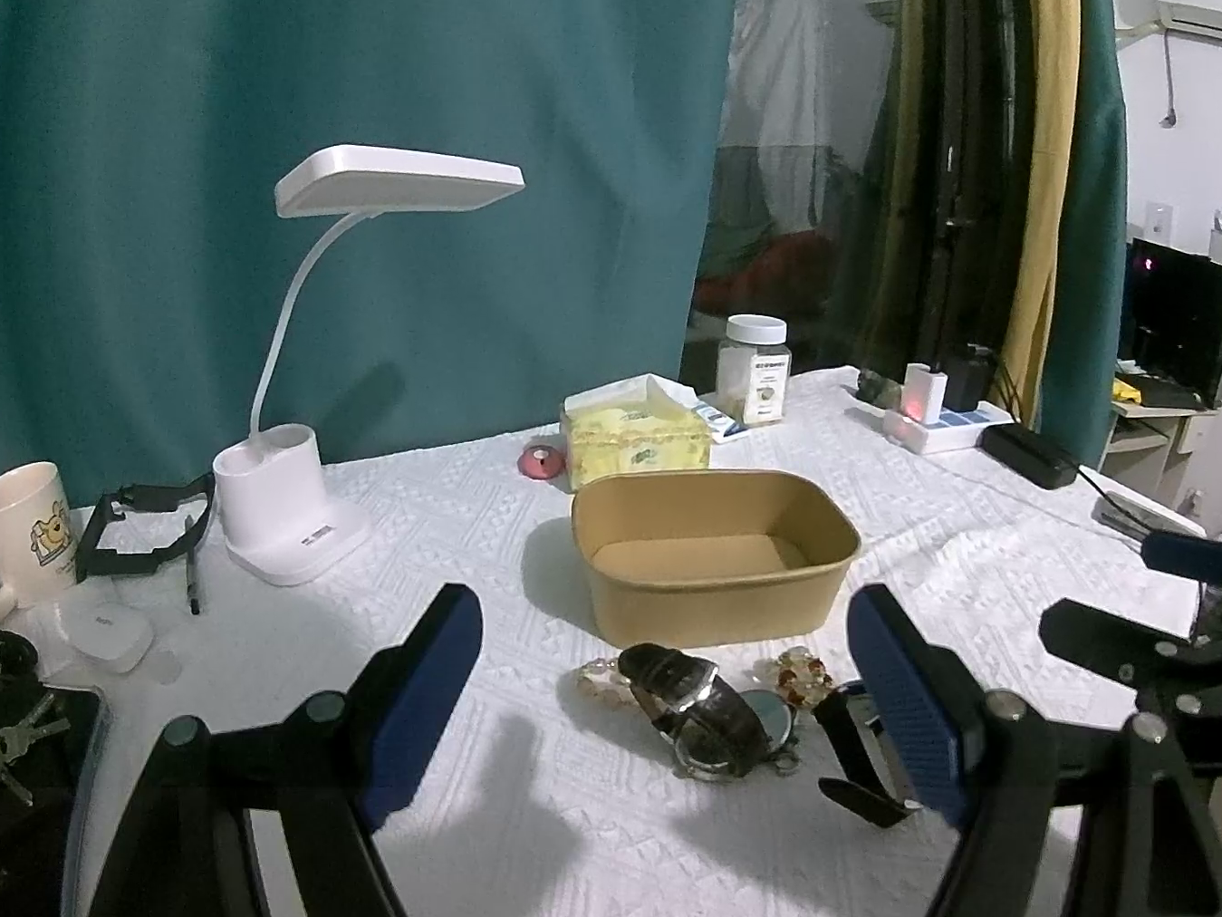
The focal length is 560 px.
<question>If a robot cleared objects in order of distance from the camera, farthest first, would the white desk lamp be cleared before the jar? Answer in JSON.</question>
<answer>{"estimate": "no"}</answer>
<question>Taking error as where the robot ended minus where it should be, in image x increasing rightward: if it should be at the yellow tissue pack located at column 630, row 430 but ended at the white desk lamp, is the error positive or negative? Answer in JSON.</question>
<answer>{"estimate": "negative"}</answer>
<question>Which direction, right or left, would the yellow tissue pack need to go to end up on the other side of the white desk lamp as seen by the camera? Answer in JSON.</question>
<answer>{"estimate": "left"}</answer>
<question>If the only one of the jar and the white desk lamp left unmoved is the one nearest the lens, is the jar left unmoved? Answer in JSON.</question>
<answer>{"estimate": "no"}</answer>
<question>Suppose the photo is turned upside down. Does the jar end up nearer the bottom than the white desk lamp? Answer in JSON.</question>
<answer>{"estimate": "yes"}</answer>
